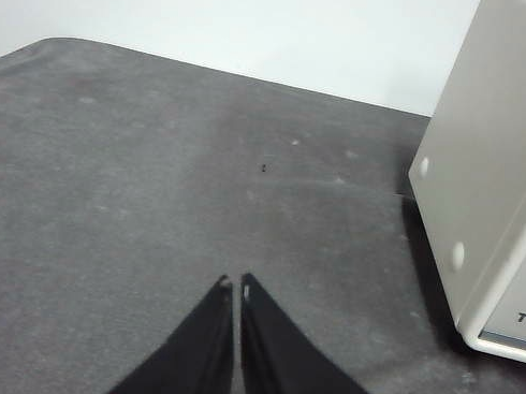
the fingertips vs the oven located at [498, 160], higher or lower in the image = lower
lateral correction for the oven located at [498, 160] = right
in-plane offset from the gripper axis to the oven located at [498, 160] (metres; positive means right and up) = 0.15, -0.02
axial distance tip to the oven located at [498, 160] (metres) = 0.16
